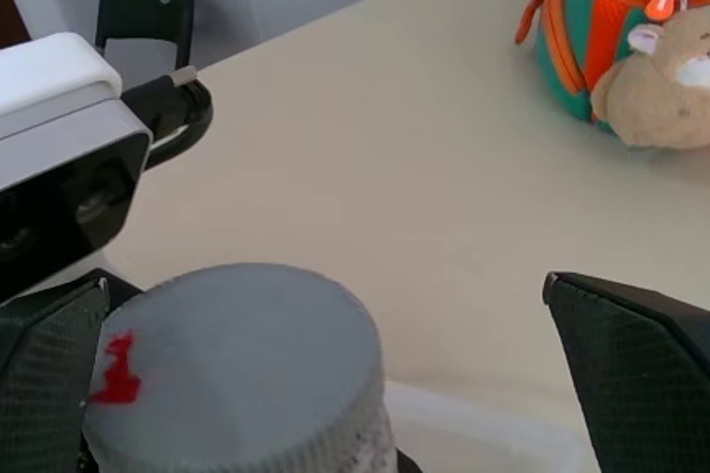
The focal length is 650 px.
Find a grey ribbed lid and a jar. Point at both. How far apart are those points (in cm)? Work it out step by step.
Grey ribbed lid: at (255, 357), depth ≈ 10.9 cm
Jar: at (244, 445), depth ≈ 9.4 cm
Difference across the image ≈ 1.0 cm
Depth difference = 10.9 - 9.4 = 1.5 cm
Distance = sqrt(difference across the image^2 + depth difference^2) = sqrt(1.0^2 + 1.5^2) = 1.8 cm
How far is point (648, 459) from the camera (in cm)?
7.5
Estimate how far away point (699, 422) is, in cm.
6.6
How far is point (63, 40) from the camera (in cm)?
12.3
